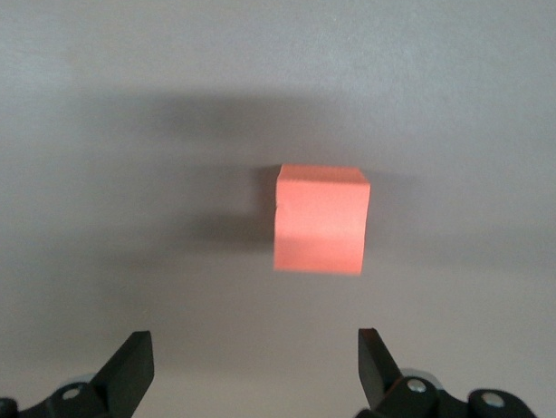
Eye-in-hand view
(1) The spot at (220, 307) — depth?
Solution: The spot at (220, 307) sits about 328 millimeters away.
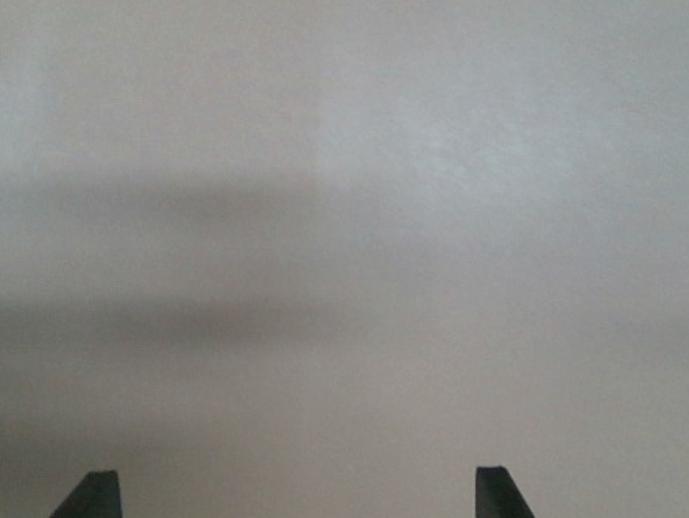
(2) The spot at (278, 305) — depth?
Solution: The spot at (278, 305) sits about 465 millimeters away.
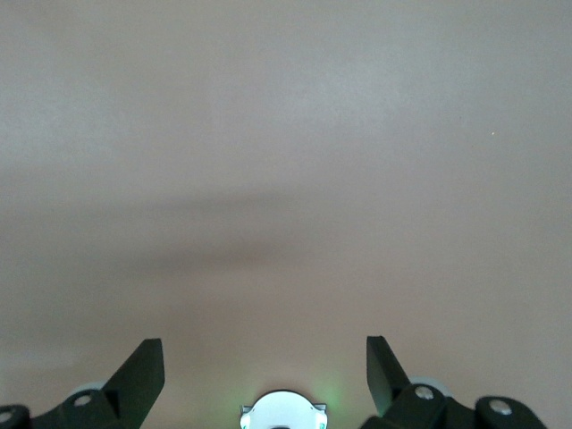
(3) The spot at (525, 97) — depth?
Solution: The spot at (525, 97) sits about 596 millimeters away.
